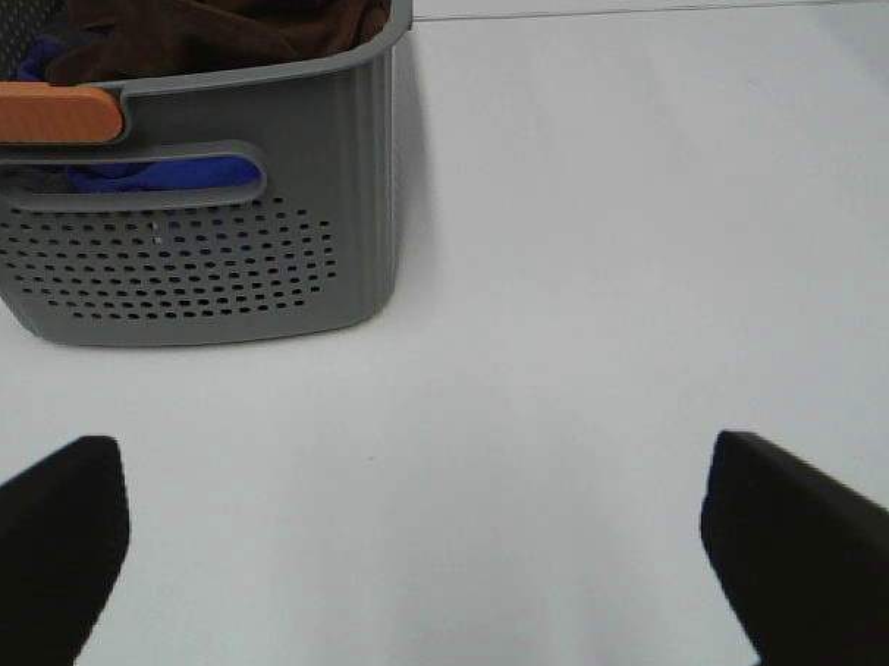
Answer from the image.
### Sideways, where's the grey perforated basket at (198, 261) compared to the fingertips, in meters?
Best guess: 0.108 m to the left.

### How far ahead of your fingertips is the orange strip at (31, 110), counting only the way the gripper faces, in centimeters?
I'd say 19.2 cm.

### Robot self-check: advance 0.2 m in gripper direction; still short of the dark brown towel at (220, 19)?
yes

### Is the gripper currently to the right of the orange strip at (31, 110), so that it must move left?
yes

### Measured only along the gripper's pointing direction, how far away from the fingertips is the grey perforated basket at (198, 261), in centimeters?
25.4 cm.

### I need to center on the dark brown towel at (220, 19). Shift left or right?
I'm going with left.

